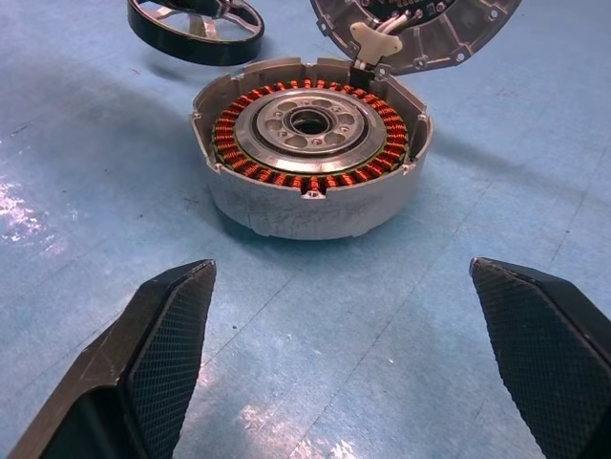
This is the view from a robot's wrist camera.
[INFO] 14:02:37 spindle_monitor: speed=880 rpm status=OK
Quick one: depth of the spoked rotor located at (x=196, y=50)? In camera coordinates, the spoked rotor located at (x=196, y=50) has a depth of 22.2 cm.
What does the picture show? Parts of an opened-up machine lie on a blue surface, with two dark gripper fingers in the foreground.
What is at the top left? A black ring with spokes
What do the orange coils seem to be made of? Copper wire
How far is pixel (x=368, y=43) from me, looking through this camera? Pixel (x=368, y=43) appears at a camera distance of 17.0 cm.
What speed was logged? The logged speed was 880 rpm.
